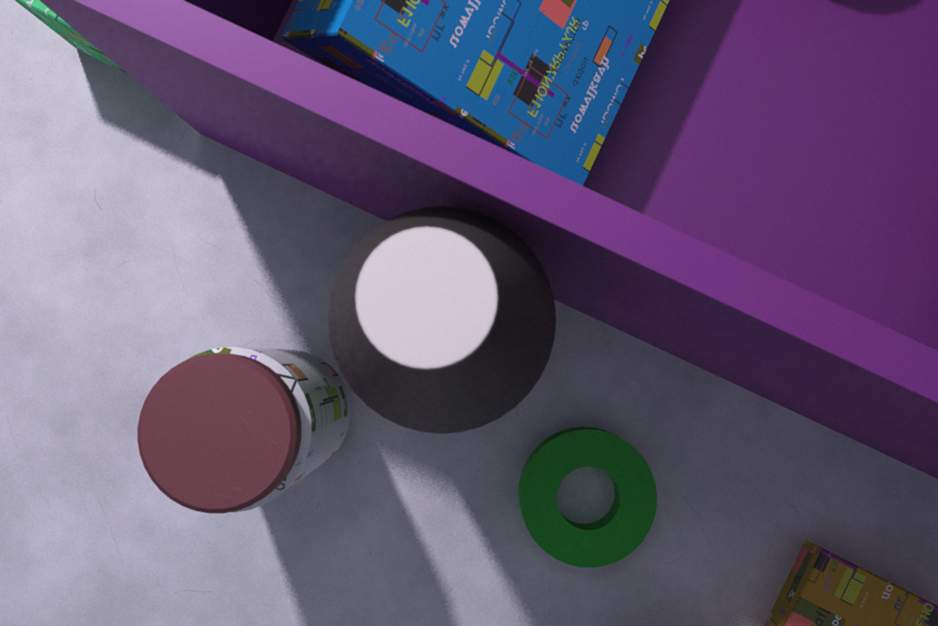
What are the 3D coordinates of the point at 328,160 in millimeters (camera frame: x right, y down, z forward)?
(-55, -60, 373)

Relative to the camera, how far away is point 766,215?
50.1 centimetres

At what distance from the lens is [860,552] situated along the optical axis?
495mm

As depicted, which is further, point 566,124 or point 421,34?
point 566,124

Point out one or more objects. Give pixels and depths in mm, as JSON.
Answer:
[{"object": "jar", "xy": [240, 426], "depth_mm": 351}]

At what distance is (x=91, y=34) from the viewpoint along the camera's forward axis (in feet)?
1.10

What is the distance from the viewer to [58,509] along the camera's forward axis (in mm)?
497

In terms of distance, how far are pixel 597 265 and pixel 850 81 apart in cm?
26.5

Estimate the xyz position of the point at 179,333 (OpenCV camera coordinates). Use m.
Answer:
(-0.154, 0.011, 0.501)

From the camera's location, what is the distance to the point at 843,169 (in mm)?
502

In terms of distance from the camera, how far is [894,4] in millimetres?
506

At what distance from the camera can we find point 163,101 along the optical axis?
1.436 ft

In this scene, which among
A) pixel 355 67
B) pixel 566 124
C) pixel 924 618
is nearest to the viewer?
pixel 355 67

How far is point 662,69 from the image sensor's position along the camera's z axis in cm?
50.4

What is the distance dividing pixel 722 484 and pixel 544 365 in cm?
22.5

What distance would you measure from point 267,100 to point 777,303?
170 mm

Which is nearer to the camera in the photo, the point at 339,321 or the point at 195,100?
the point at 339,321

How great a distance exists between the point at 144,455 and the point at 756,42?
371mm
